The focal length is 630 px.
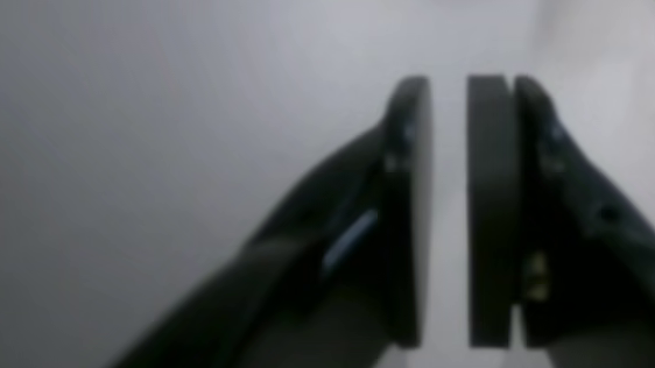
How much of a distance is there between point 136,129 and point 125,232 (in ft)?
0.12

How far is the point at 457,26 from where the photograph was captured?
0.674 ft

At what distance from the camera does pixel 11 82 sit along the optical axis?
0.831 ft

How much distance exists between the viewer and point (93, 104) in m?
0.24

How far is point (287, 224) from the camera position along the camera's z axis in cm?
8.6

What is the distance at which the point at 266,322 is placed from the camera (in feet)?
0.23

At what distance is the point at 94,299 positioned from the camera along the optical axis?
0.782 feet

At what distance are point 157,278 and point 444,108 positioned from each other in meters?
0.11

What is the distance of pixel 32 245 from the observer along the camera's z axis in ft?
0.81

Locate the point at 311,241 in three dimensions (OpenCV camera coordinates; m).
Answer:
(-0.001, 0.007, 0.080)

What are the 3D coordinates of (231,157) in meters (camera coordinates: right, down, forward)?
(-0.031, -0.009, 0.227)

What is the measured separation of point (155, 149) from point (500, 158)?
164 millimetres

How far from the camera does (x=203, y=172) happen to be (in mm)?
230

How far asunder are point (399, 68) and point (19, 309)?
6.10 inches

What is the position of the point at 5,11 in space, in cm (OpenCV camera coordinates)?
(-11.3, -6.3, 25.6)

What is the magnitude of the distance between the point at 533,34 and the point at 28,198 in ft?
0.60

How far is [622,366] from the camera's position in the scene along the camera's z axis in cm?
6.9

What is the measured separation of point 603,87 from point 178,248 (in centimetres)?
15.1
